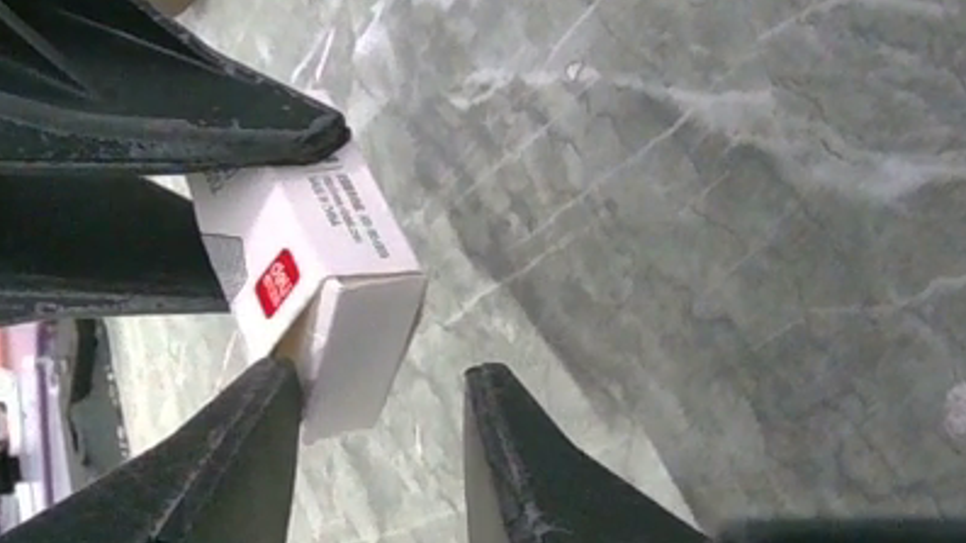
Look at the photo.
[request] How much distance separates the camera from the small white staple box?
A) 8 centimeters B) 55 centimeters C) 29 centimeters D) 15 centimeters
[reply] D
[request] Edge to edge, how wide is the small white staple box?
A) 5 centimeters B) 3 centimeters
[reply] B
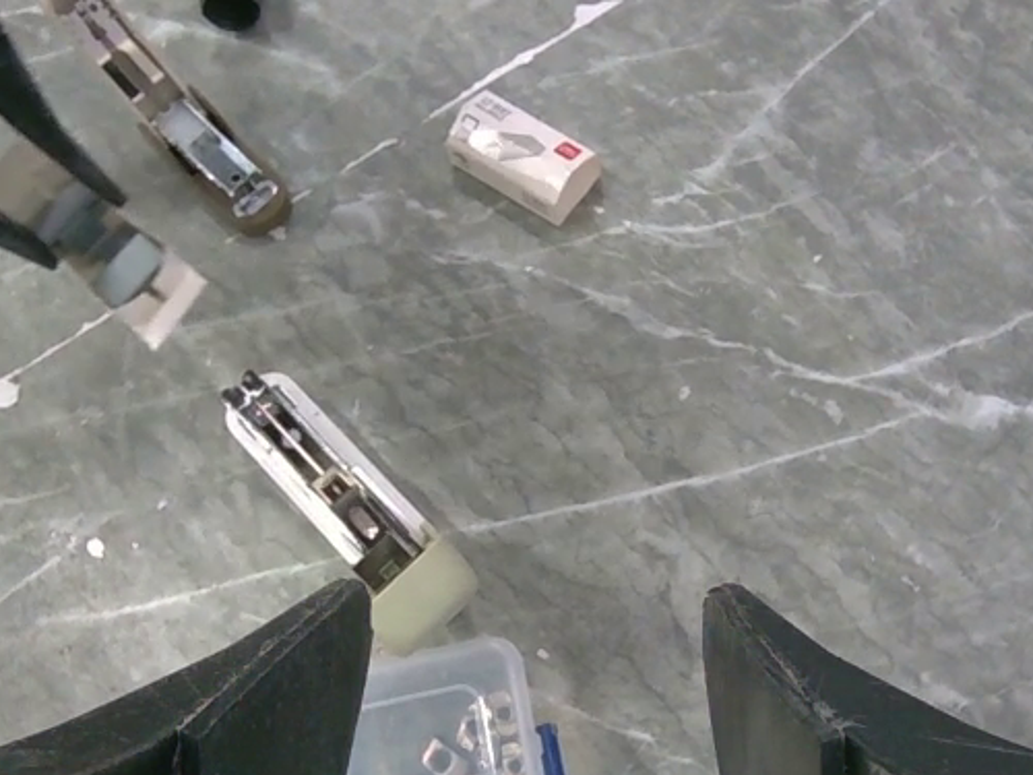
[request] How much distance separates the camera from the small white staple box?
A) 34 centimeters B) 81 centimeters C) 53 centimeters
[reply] A
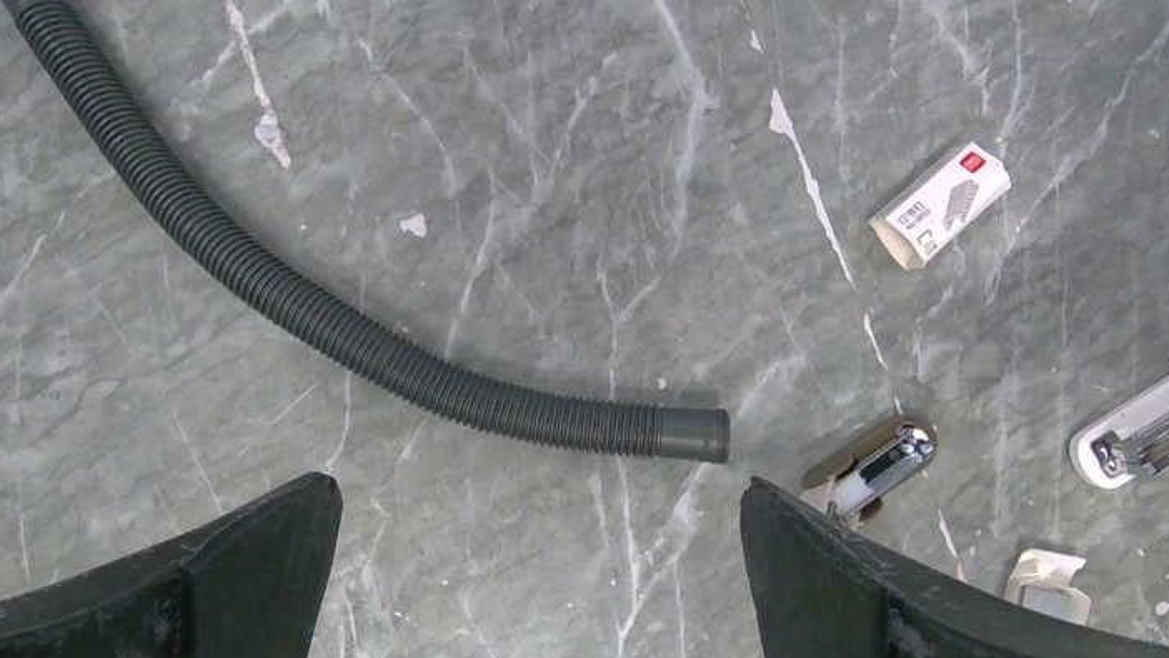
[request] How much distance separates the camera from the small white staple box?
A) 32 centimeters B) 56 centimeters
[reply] A
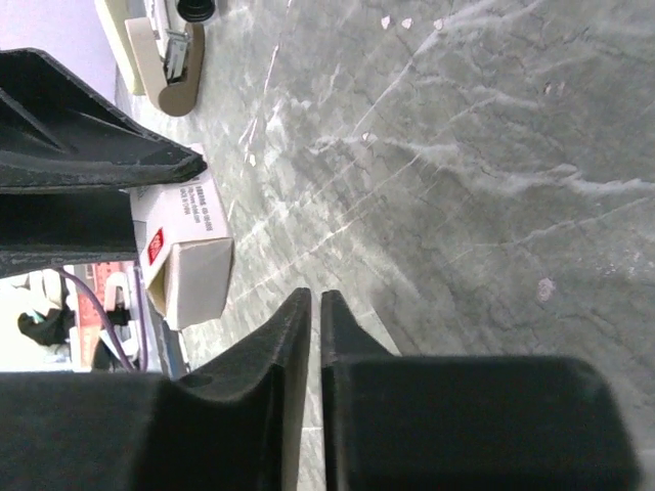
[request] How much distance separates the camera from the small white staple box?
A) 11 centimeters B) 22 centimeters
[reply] A
